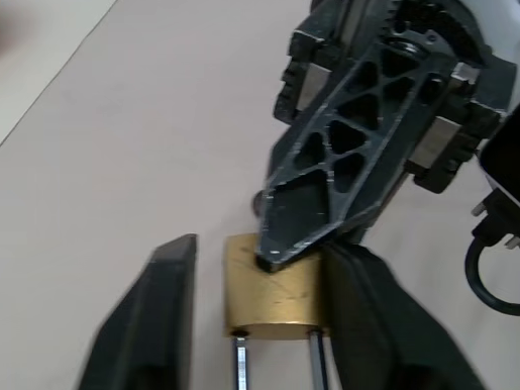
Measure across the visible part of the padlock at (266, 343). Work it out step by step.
Physical size ≈ 1.9 cm
Edges: (235, 344), (322, 342)
Size in the image = √((322 − 235)² + (344 − 342)²) = 87 px
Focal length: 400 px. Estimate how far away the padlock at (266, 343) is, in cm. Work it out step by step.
Distance = focal length × physical size ÷ size in the image = 400 × 1.9 ÷ 87 = 8.7 cm
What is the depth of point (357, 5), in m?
0.11
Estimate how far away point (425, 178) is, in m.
0.12
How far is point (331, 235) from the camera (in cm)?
8.8
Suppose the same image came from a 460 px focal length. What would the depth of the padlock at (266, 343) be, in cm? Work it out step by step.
Distance = focal length × physical size ÷ size in the image = 460 × 1.9 ÷ 87 = 10.0 cm
